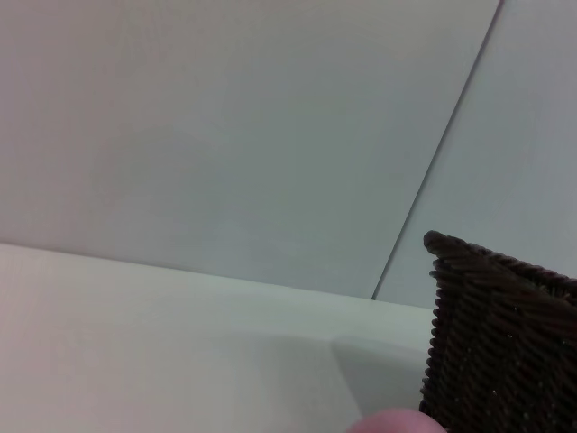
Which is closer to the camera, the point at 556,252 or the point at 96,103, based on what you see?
the point at 96,103

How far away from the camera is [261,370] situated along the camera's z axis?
435 mm

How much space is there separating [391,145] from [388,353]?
0.199 metres

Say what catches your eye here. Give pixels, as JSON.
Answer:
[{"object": "black basket", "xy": [499, 346]}]

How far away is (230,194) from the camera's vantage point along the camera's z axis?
51.2cm

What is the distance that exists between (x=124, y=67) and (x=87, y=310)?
0.195 metres

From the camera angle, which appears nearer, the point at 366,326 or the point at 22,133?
the point at 22,133

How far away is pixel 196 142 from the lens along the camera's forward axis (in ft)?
1.577

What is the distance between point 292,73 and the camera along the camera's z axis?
47.4 centimetres

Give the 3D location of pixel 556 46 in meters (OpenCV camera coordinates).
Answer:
(0.266, -0.168, 0.538)

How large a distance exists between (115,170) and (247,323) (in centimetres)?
17.7

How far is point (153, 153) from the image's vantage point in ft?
1.562

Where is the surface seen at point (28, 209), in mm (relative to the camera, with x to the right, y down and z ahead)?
(-216, -8, 471)

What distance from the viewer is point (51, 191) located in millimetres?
469

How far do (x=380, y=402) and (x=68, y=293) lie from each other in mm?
268

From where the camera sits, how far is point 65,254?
0.501m

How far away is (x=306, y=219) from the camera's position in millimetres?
545
